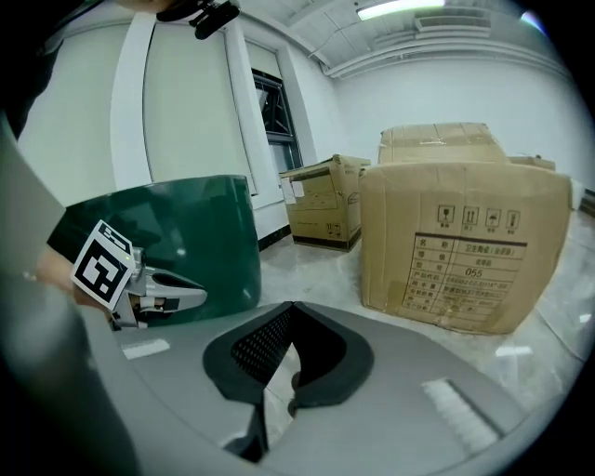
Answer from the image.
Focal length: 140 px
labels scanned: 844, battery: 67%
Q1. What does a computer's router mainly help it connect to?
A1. A network, such as the internet

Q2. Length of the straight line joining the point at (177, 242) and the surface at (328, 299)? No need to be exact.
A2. Just about 527mm.

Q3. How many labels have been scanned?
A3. 844 labels

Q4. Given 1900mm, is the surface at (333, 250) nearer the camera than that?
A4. yes

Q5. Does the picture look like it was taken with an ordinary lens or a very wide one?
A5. A very wide, fisheye-like lens

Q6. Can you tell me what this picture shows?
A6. A gripper's dark jaws are in the foreground of a white-walled room, with a curved green object and another gripper carrying a square black-and-white marker on the left, and cardboard boxes on the right.

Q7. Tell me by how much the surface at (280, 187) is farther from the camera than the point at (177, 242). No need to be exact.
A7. Estimated 928mm.

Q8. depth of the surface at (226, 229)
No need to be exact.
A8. Approximately 371mm.

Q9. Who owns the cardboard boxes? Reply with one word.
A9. Unknown

